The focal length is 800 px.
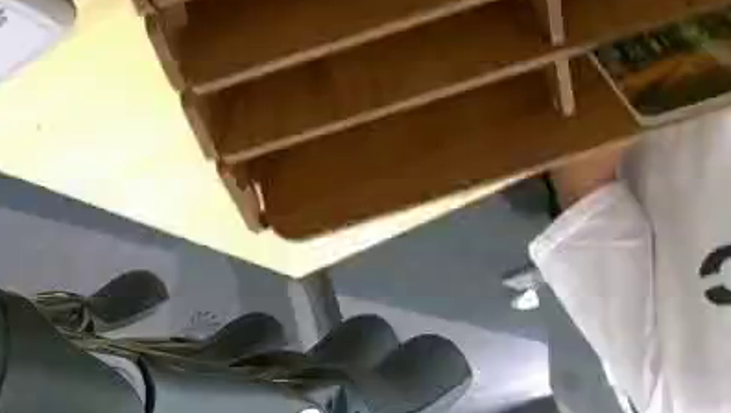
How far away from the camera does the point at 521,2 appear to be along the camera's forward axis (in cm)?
23.1

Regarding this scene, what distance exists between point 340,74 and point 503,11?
5.0cm

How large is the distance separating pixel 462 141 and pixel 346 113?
0.042 m

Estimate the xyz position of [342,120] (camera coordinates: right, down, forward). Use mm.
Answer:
(-7, -24, 226)

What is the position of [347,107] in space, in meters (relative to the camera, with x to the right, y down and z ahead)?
(-0.005, -0.028, 0.227)

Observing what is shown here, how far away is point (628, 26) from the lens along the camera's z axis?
8.82 inches

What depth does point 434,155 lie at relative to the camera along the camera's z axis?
0.248m

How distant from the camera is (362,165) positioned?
0.250 meters

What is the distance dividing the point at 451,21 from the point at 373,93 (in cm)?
3.2

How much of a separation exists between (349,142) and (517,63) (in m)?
0.058

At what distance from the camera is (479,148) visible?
9.72 inches

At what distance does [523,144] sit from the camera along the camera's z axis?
0.805 ft

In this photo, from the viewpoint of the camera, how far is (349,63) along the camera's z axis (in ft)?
0.761

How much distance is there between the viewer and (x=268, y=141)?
0.742 feet

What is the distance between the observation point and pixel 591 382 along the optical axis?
3.534m

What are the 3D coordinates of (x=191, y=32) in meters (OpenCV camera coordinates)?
(-0.049, -0.049, 0.217)

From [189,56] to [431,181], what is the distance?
82 mm
